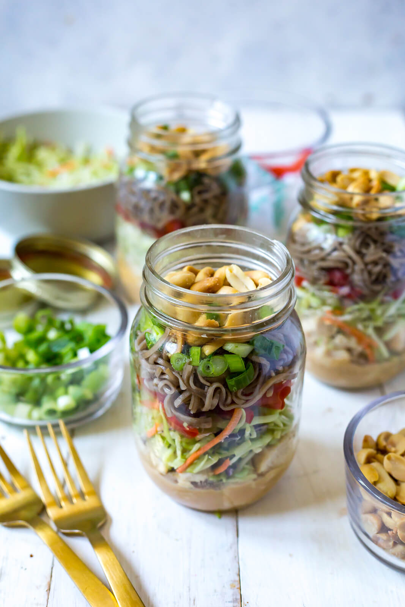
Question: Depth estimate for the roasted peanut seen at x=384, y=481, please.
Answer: 419 mm.

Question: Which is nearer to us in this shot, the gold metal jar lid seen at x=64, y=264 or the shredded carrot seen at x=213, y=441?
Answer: The shredded carrot.

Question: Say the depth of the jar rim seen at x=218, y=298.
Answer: 393 mm.

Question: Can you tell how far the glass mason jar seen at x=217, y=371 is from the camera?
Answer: 392 mm.

